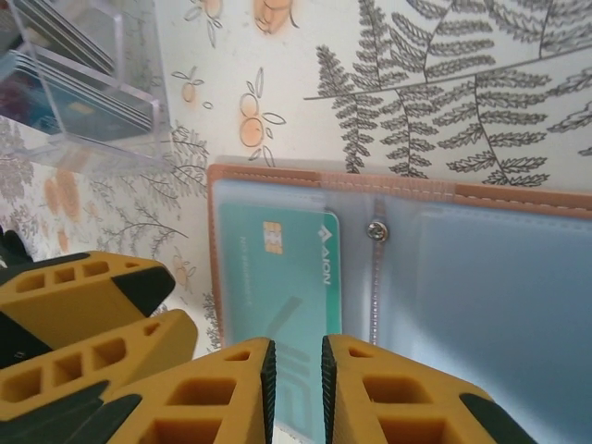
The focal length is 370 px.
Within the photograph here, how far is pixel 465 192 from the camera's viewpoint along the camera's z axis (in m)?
0.092

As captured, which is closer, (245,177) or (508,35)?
(508,35)

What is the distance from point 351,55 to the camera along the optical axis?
0.352 ft

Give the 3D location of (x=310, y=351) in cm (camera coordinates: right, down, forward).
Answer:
(0.5, 4.7, 13.2)

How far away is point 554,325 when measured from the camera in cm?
8.3

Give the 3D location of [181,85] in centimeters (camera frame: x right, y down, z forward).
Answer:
(-5.2, -6.1, 16.3)

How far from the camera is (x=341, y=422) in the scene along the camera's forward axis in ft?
0.205

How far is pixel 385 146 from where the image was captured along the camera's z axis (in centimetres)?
10.6

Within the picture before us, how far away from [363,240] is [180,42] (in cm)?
11.8

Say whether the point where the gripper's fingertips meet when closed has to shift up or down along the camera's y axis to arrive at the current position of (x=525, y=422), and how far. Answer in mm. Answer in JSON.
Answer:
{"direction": "down", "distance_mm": 17}

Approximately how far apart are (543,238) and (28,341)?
7.10 inches

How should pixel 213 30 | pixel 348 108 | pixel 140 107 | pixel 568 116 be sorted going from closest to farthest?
pixel 568 116 → pixel 348 108 → pixel 213 30 → pixel 140 107

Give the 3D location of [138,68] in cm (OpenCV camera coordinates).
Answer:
(-7.2, -6.9, 16.4)

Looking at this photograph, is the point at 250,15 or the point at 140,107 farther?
the point at 140,107

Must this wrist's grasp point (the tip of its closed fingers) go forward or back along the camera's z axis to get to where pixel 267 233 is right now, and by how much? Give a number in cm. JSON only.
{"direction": "forward", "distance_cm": 4.2}

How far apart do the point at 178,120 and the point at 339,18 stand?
0.303ft

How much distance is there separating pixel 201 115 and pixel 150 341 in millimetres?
94

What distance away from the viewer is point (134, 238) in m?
0.223

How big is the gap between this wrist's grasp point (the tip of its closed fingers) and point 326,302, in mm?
32

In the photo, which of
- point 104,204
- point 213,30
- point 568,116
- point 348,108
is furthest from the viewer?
point 104,204

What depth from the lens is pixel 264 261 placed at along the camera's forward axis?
139 mm

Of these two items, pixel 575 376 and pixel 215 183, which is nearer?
pixel 575 376

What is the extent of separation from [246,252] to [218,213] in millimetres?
21

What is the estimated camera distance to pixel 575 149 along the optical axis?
0.256 ft

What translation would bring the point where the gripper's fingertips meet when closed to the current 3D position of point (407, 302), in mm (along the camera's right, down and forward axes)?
(31, -10, 12)

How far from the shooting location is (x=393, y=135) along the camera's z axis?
104 mm
